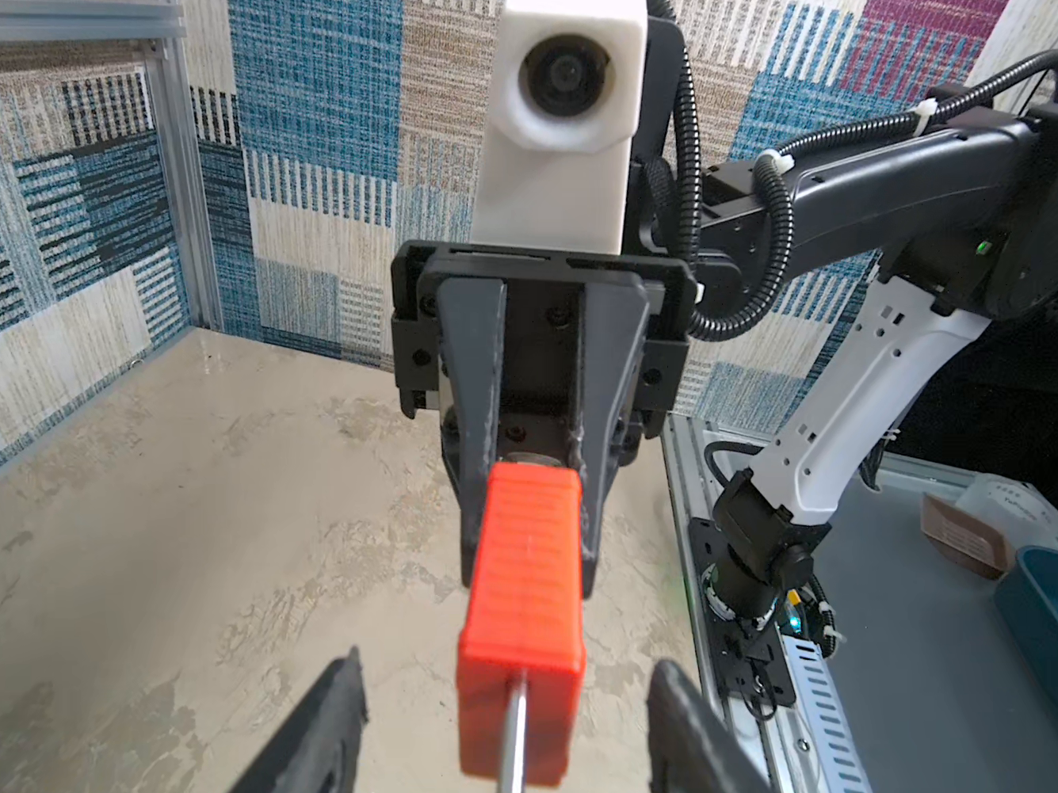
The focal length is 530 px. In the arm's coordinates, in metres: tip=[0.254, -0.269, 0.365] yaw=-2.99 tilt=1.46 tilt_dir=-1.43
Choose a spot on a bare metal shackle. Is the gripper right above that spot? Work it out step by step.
Bare metal shackle: pixel (509, 775)
Going straight down, the gripper lands at: (501, 693)
Error right in the picture ≈ 0.000 m
Error up in the picture ≈ -0.015 m
Picture right, in the arm's axes = (cos(yaw), sin(yaw)) = (cos(-2.99), sin(-2.99)) = (-0.989, -0.151)
Picture up, in the arm's axes = (-sin(yaw), cos(yaw)) = (0.151, -0.989)
Move = error right · picture right + error up · picture up = 0.000 · (-0.989, -0.151) + (-0.015) · (0.151, -0.989) = (-0.002, 0.015) m
Goal = tip + move = (0.254, -0.269) + (-0.002, 0.015) = (0.252, -0.254) m
Length of the move = √((-0.002)² + 0.015²) = 0.015 m
Lined up (within 0.02 m)? 0.015 < 0.02, so yes
